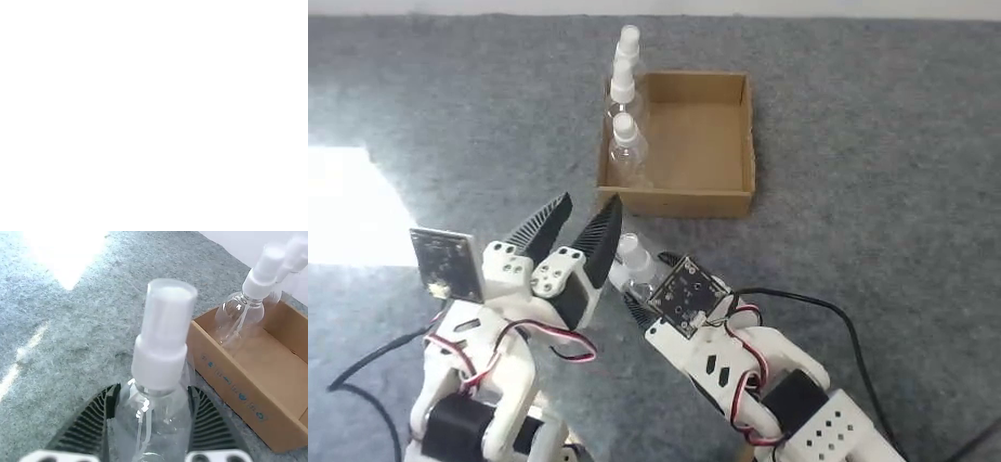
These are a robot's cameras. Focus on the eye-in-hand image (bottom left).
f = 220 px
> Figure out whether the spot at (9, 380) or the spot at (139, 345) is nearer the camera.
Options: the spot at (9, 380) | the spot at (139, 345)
the spot at (139, 345)
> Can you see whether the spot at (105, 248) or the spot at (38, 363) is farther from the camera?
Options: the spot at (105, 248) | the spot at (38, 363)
the spot at (105, 248)
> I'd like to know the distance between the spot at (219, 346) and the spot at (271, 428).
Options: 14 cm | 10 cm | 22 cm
10 cm
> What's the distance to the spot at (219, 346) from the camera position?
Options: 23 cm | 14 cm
23 cm
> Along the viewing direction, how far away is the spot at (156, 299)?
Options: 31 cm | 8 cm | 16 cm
8 cm
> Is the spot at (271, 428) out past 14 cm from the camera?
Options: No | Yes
Yes
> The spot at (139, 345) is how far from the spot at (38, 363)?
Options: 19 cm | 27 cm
19 cm
